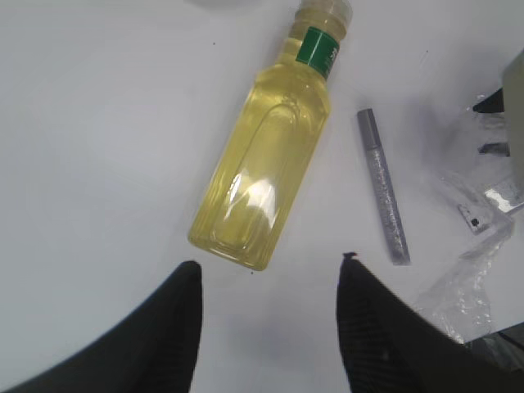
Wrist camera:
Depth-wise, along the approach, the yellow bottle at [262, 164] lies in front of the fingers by 0.160 meters.
